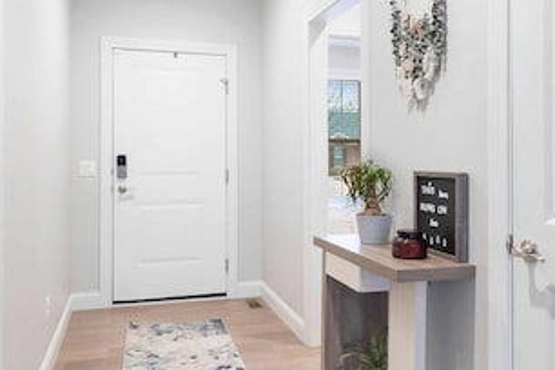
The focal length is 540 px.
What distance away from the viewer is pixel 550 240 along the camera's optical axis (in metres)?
1.45

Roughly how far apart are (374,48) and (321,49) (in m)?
1.00

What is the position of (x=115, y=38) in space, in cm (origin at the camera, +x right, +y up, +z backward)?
(-129, 117, -437)

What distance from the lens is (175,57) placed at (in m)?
4.51

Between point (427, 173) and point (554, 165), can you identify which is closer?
point (554, 165)

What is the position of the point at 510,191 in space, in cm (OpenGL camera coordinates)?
(70, -2, -160)

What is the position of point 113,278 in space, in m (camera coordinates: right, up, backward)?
(-1.31, -0.74, -4.48)

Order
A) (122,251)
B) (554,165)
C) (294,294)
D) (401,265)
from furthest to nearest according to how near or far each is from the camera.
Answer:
1. (122,251)
2. (294,294)
3. (401,265)
4. (554,165)

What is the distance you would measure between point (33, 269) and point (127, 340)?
127cm

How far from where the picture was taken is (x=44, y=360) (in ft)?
9.49

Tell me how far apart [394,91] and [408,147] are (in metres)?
0.28

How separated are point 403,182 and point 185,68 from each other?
2805mm

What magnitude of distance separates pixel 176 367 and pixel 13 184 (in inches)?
61.2

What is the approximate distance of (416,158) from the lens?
2130 mm

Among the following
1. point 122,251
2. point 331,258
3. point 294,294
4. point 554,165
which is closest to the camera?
point 554,165

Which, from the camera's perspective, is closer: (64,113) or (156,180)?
(64,113)

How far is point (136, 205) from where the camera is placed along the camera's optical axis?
4.50 meters

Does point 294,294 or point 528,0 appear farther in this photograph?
point 294,294

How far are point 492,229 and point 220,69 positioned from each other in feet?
10.9

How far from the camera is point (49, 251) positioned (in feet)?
10.2

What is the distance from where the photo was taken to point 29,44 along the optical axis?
2.43m

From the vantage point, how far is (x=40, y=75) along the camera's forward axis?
2.76 metres

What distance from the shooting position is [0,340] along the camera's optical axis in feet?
6.09
